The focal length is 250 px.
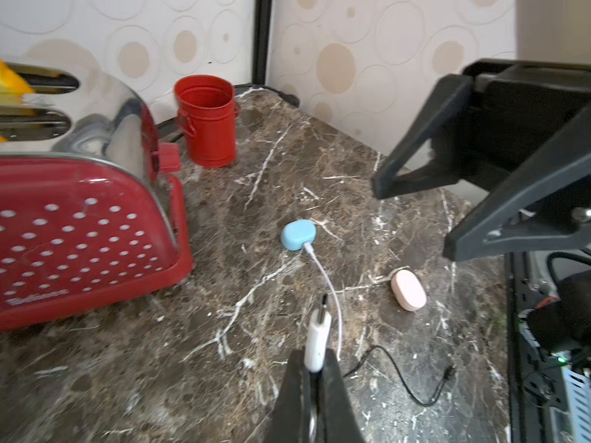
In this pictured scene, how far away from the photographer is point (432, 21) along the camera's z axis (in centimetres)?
46.9

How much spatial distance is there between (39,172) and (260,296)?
253 mm

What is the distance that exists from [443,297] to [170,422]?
0.417 m

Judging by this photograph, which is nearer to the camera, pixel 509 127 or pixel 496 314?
pixel 509 127

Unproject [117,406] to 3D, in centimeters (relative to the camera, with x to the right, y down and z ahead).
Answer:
(-18.3, 18.0, 27.0)

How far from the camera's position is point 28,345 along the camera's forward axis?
287mm

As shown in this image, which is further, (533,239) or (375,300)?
(375,300)

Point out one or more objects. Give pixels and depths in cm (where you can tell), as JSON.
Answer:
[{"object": "blue headset case", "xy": [297, 236], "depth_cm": 39.5}, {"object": "white cable plug", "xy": [318, 333]}]

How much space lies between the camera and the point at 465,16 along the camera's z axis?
43.9 cm

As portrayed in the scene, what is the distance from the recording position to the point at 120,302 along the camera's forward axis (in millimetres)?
326

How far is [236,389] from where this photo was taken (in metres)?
0.293

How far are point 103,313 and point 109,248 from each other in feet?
0.375

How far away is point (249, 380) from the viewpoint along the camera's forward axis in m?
0.300

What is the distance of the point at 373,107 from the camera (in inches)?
24.58

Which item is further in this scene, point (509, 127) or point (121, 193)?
point (121, 193)

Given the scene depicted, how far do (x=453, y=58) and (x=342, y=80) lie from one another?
0.247 meters

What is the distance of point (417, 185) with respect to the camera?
0.513ft

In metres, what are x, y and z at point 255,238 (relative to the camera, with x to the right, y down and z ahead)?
(-0.064, 0.026, 0.411)
